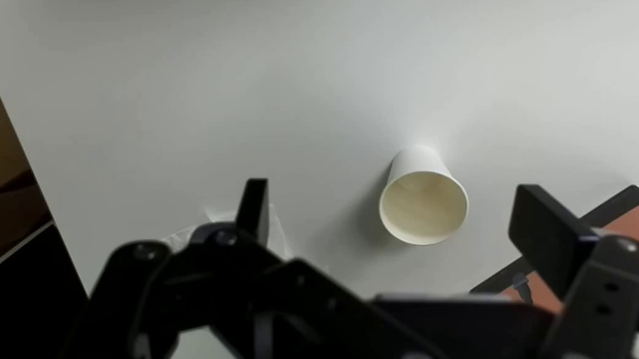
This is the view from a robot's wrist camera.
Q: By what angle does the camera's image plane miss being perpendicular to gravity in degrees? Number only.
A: 27
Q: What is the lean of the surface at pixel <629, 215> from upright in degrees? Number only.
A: 1
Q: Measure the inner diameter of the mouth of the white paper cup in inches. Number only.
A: 3.0
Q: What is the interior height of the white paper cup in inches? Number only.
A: 3.8
